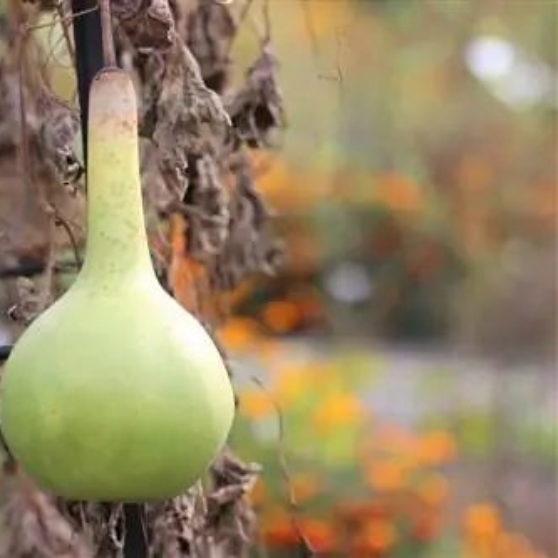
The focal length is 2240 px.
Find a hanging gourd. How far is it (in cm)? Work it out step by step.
Location: (116, 351)
Edge pixels: (113, 69), (116, 498)
Apparent size = √((116 − 113)² + (498 − 69)²) = 429 px
Physical size ≈ 26.3 cm
Distance = focal length × physical size / apparent size = 2240 × 26.3 / 429 = 137.3 cm
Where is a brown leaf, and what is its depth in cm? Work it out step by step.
Location: (183, 118)
Edge pixels: (178, 37), (181, 198)
Apparent size = √((181 − 178)² + (198 − 37)²) = 161 px
Physical size ≈ 11.7 cm
Distance = focal length × physical size / apparent size = 2240 × 11.7 / 161 = 162.8 cm
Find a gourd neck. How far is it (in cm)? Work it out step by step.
Location: (114, 185)
Edge pixels: (111, 71), (118, 282)
Apparent size = √((118 − 111)² + (282 − 71)²) = 211 px
Physical size ≈ 13.3 cm
Distance = focal length × physical size / apparent size = 2240 × 13.3 / 211 = 141.2 cm
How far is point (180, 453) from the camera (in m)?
1.365
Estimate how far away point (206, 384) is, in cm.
137.2
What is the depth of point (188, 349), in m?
1.371
